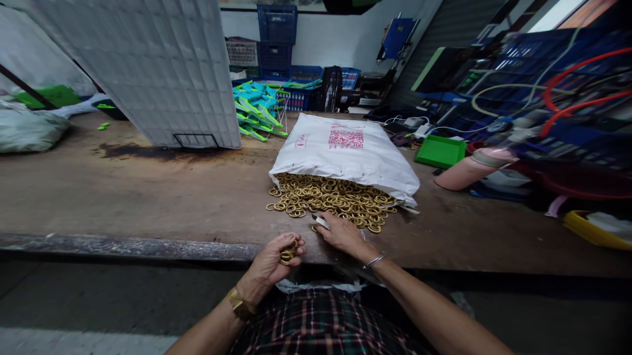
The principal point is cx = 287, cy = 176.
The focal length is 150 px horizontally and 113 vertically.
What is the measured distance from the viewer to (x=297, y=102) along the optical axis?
50.75 inches

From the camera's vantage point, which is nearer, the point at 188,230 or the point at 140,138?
the point at 188,230

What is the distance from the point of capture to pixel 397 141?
0.74 meters

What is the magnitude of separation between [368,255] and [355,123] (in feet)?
3.06

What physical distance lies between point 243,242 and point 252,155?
1.429 feet

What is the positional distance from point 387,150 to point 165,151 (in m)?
0.91

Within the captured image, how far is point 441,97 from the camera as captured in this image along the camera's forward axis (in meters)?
0.69

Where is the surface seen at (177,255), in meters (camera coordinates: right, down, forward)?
(-0.235, 0.225, 0.328)

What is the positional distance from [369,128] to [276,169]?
0.74 metres

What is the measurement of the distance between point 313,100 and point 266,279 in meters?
1.46

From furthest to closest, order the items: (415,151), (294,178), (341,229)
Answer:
(415,151) → (294,178) → (341,229)

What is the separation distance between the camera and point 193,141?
64.4 centimetres

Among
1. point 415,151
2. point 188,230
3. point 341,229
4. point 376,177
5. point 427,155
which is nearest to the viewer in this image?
point 341,229

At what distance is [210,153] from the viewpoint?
25.51 inches

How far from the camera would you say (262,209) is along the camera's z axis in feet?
1.41

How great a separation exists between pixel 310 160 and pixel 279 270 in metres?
0.34

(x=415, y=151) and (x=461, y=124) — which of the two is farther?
(x=461, y=124)

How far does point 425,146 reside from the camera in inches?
27.04

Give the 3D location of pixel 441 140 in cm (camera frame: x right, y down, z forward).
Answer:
(72.6, -22.9, 72.4)

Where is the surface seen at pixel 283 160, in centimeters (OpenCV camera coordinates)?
(-1.5, -6.8, 48.6)

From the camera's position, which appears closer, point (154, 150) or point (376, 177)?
point (376, 177)

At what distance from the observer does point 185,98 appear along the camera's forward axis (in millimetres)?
483

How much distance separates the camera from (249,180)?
517mm
